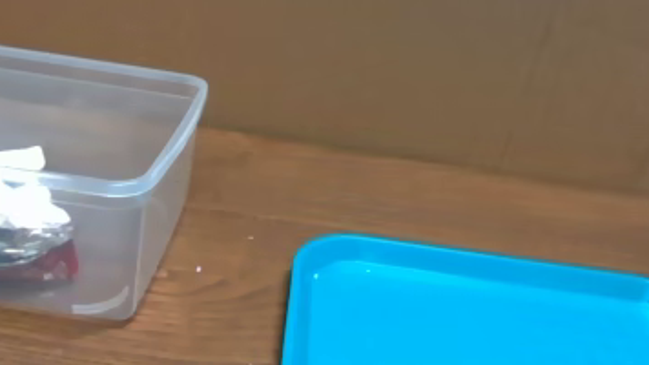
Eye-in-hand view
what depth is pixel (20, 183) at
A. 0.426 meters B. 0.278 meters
B.
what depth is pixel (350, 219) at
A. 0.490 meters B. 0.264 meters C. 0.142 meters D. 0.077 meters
A.
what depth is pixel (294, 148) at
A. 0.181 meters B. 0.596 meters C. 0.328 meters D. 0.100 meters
B.
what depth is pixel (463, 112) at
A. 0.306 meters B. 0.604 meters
B.
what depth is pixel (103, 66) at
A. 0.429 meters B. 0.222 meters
A.
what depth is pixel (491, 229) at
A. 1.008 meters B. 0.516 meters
B.
